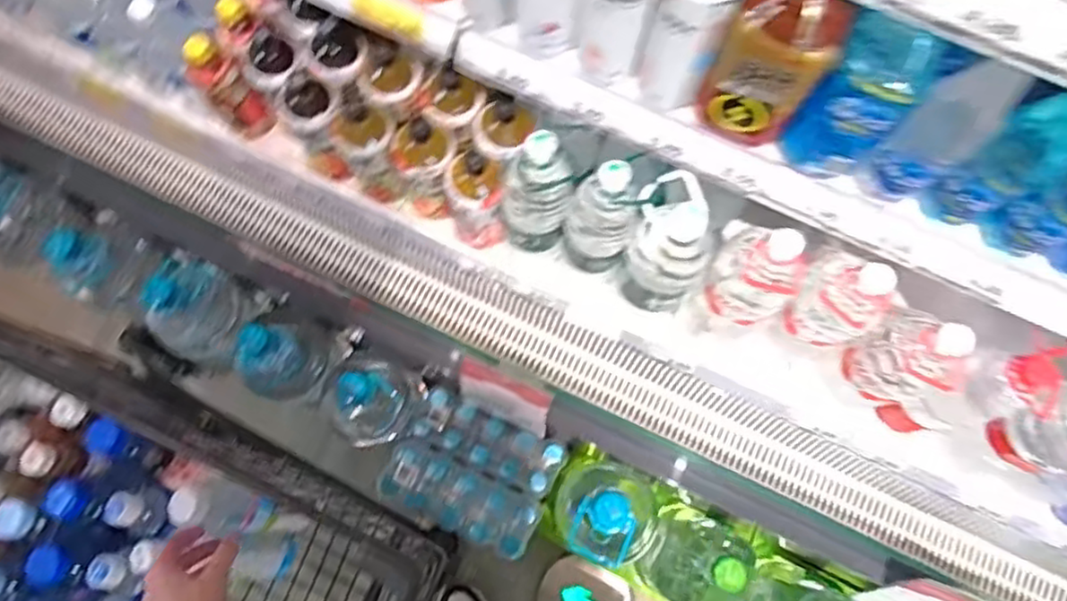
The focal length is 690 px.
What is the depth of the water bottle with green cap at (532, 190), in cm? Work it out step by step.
Endpoints: (554, 131), (518, 247)
Physical span ≈ 15.6 cm
Span in the image = √((554 - 518)² + (247 - 131)²) = 121 px
Distance = focal length × physical span / span in the image = 690 × 15.6 / 121 = 89.0 cm
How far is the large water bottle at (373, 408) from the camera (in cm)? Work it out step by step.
Endpoints: (360, 356), (360, 448)
Physical span ≈ 16.4 cm
Span in the image = 448 - 356 = 92 px
Distance = focal length × physical span / span in the image = 690 × 16.4 / 92 = 123.0 cm
